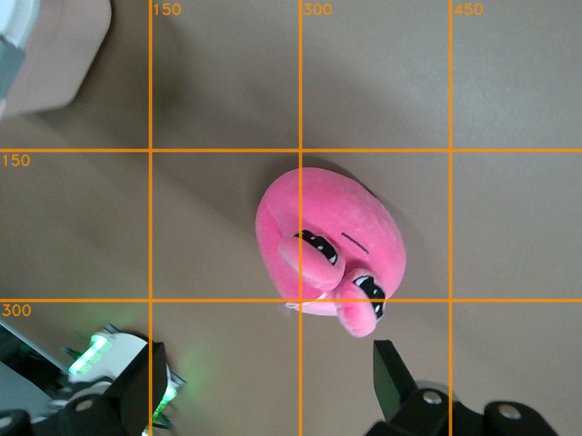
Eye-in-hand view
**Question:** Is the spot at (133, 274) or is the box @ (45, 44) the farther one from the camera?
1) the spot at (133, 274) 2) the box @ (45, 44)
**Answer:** 1)

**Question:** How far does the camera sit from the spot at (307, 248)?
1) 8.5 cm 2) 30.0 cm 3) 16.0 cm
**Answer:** 2)

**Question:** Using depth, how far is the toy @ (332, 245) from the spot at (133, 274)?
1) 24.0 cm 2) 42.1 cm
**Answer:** 2)

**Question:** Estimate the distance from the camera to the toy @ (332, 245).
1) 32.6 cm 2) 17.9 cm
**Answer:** 1)

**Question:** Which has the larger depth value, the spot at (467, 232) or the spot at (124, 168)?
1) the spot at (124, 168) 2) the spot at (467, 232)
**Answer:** 1)

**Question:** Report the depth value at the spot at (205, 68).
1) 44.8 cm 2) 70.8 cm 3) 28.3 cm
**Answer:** 1)

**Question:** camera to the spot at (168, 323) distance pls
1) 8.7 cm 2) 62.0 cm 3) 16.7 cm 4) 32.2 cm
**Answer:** 2)

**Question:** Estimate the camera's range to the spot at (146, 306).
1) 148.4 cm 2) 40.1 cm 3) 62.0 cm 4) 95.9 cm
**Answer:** 3)

